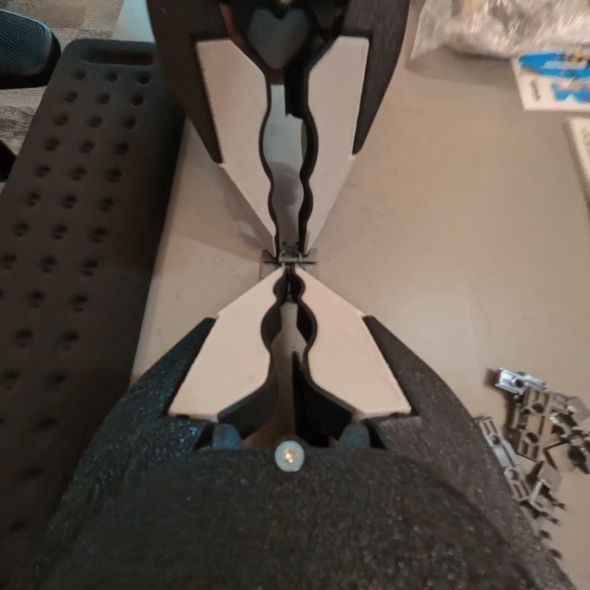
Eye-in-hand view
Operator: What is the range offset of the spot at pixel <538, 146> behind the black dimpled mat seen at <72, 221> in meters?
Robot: ~0.047 m
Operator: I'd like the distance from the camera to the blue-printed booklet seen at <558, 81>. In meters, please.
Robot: ~0.220 m
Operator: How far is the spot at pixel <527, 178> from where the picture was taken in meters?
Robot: ~0.195 m
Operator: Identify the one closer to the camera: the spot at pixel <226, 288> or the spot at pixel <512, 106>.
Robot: the spot at pixel <226, 288>
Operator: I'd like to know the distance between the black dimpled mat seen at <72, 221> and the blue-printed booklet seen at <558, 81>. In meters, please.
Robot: ~0.397 m
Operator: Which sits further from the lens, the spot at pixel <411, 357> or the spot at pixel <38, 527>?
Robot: the spot at pixel <38, 527>
